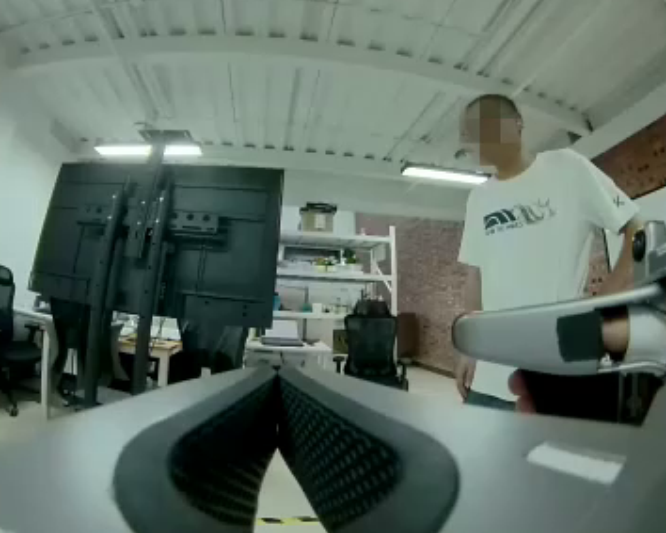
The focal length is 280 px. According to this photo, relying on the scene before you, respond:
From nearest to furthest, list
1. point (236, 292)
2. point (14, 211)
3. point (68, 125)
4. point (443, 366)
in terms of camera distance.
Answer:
point (236, 292), point (14, 211), point (68, 125), point (443, 366)

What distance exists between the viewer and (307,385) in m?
0.10

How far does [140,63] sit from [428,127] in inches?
108.65

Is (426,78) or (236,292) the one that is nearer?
(236,292)

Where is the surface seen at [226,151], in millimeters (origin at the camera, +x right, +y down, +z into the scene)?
(-1232, -1363, 3002)

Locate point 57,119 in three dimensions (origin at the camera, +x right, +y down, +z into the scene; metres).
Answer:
(-2.835, -1.500, 1.825)

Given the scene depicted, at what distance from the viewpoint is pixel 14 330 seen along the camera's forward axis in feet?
4.73

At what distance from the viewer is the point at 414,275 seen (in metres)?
4.77

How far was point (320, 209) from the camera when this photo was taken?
9.179 ft

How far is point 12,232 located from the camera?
1459 mm

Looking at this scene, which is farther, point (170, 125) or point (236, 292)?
point (170, 125)

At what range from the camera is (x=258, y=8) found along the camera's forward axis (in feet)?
4.43

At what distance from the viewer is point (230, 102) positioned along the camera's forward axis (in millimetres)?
2268

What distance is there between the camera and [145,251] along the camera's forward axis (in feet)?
3.25

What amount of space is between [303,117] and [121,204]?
2132 millimetres

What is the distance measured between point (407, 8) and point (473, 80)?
2.822 ft

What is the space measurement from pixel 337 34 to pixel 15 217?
3091 mm

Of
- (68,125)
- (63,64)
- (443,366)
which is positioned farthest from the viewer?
(443,366)

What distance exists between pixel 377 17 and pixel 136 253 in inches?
80.15

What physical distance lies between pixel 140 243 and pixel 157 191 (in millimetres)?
234

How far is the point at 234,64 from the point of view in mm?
1802

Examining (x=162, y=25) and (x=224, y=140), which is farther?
(x=224, y=140)

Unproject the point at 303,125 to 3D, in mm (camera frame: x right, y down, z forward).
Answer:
(-261, -1455, 2692)
